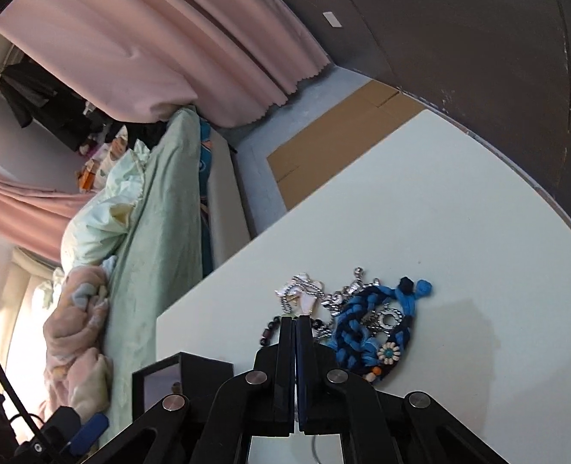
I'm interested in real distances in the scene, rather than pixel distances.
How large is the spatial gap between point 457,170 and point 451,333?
119mm

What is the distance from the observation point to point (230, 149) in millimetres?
1513

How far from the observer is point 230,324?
0.243m

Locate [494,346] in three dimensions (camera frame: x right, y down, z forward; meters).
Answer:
(0.116, 0.060, 0.102)

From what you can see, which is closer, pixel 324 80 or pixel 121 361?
pixel 121 361

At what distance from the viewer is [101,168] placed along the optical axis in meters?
1.438

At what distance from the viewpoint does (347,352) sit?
145 millimetres

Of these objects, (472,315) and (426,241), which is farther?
(426,241)

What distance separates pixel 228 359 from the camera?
22.2cm

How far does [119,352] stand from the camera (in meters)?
0.389

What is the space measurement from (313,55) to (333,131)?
0.618 meters

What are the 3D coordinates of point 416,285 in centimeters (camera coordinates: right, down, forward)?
(8.3, 3.2, 15.0)

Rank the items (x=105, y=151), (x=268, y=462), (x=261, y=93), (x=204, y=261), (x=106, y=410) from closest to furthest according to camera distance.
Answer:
1. (x=268, y=462)
2. (x=106, y=410)
3. (x=204, y=261)
4. (x=261, y=93)
5. (x=105, y=151)

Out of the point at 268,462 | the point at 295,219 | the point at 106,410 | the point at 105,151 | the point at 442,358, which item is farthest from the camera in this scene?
the point at 105,151

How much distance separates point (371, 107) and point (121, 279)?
3.504 ft

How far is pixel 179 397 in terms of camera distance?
6.1 centimetres

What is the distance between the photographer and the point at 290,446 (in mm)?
144

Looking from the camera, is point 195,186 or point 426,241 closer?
point 426,241

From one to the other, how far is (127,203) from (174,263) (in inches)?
14.32

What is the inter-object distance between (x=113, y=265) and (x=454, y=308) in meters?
0.784

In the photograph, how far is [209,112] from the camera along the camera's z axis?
135.8 cm

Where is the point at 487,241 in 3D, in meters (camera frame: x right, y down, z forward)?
(0.127, 0.002, 0.132)

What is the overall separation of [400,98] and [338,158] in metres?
0.378
